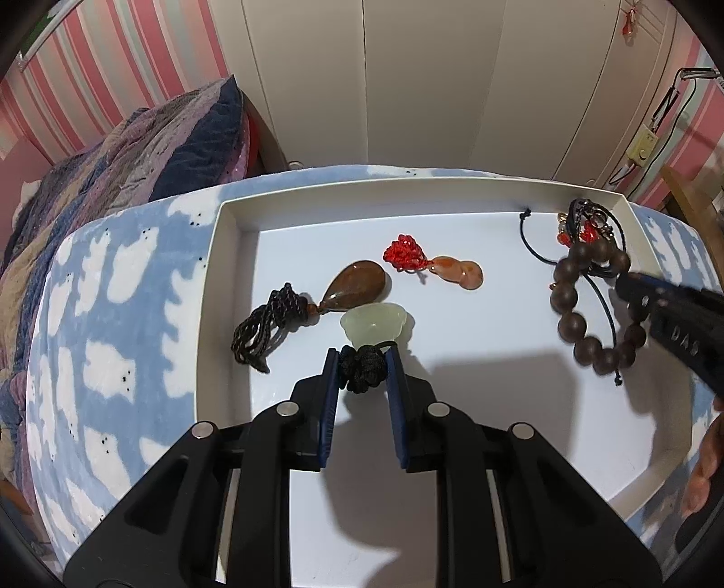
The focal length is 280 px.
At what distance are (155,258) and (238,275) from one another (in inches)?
3.43

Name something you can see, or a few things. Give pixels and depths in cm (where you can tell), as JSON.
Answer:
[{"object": "bracelet", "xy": [567, 325]}, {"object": "pale green jade pendant", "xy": [373, 325], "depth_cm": 13.8}, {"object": "white tray", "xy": [216, 271], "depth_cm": 14.0}, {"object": "striped quilt", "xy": [135, 149]}, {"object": "brown teardrop pendant", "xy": [358, 286], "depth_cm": 15.1}, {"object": "red-knotted orange gourd pendant", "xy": [455, 271], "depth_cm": 15.9}]

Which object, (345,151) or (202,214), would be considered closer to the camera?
(202,214)

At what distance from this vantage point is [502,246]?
0.173m

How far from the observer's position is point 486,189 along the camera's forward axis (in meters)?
0.164

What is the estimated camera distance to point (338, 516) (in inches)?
4.32

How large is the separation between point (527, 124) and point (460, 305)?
100.1 centimetres

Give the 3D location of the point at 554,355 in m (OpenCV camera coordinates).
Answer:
(0.121, 0.042, 0.141)

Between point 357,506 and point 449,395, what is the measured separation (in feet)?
0.257

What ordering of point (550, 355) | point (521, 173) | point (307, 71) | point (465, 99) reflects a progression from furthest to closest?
point (521, 173)
point (465, 99)
point (307, 71)
point (550, 355)

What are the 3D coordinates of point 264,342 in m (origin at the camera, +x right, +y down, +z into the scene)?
(-0.051, 0.028, 0.139)

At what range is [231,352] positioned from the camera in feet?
0.466

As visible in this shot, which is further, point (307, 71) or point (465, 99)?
point (465, 99)

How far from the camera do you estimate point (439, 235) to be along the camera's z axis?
0.176 m

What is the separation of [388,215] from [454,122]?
0.859 m

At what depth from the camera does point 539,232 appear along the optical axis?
178 mm

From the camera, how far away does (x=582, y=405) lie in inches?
4.98

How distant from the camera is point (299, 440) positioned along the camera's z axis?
67 millimetres
